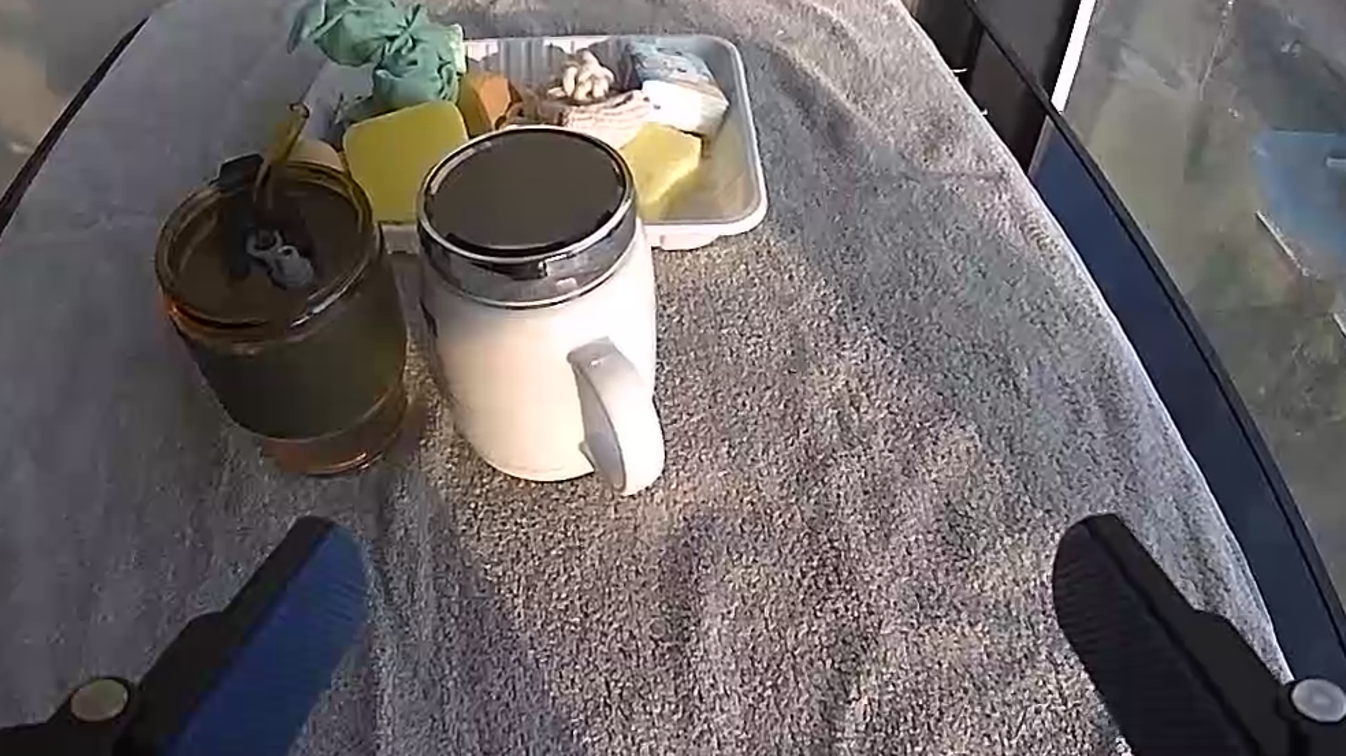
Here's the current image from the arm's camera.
Q: Which side of the white tray at (737, 194) is the chrome lid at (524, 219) on in the image, left or right?
A: left
Q: Is the width of the chrome lid under 4 cm? Reply YES or NO.
A: NO
Q: If the green cloth at (379, 34) were picked up and set down at the white tray at (737, 194), which way would it have moved across the image: left or right?
A: right
Q: Imagine the robot picked up the chrome lid and placed it at the white tray at (737, 194). Would it have moved the object closer to the camera or farther from the camera?
A: farther
